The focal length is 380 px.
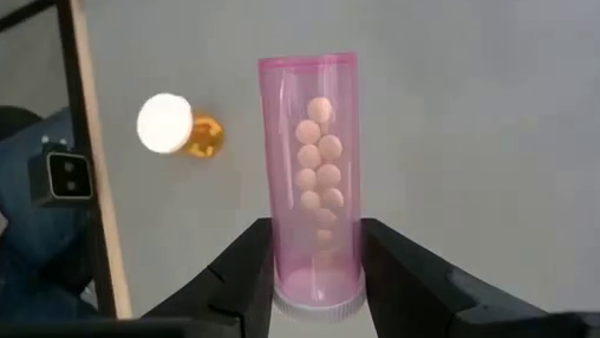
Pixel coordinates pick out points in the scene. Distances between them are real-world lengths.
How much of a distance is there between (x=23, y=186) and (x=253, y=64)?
1.632ft

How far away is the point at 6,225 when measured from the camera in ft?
2.018

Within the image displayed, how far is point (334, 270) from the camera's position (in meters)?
0.092

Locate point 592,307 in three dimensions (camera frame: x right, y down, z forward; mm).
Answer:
(192, 91, 253)

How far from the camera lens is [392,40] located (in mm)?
311

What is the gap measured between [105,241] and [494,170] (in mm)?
347

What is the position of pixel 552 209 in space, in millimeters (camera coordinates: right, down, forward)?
(175, 28, 268)

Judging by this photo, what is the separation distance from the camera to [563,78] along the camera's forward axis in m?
0.276

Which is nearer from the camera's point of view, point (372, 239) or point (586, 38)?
point (372, 239)

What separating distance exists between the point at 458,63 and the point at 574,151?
0.101 metres

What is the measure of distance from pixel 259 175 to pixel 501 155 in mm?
188

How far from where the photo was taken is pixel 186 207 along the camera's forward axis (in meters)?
0.346

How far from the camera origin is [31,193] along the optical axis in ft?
1.091

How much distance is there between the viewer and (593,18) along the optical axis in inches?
10.83

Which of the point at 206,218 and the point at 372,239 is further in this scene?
the point at 206,218

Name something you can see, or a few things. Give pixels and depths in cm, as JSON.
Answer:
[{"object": "pink medicine bottle", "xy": [311, 166], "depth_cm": 8.6}]

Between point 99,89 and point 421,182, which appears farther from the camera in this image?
point 99,89

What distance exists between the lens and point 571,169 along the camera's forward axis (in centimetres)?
26.8
